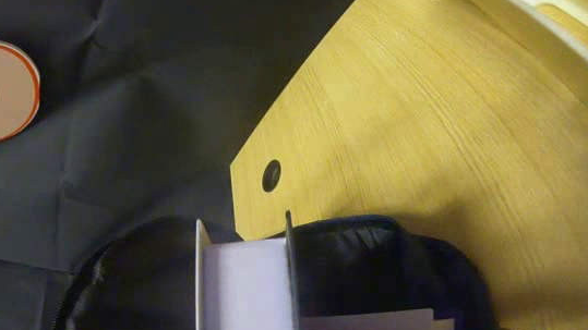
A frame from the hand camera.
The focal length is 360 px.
Depth comparison between the surface at column 114, row 153 and the surface at column 442, row 183: which is farther? Return JSON.
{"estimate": "surface at column 114, row 153"}
Is the surface at column 45, row 219 set back farther from the camera than the surface at column 30, row 51? Return JSON.
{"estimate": true}
How far away from the viewer does the surface at column 486, row 221 sit in centimeters? Round it. Return JSON.
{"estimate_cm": 25}
Depth ordering question: the surface at column 264, row 5 in front of the surface at column 112, row 4 relative to the camera? Return JSON.
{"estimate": false}
How far is the surface at column 45, row 219 away from the surface at column 114, row 153 in centimeters? Round it. Return JSON.
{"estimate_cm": 23}
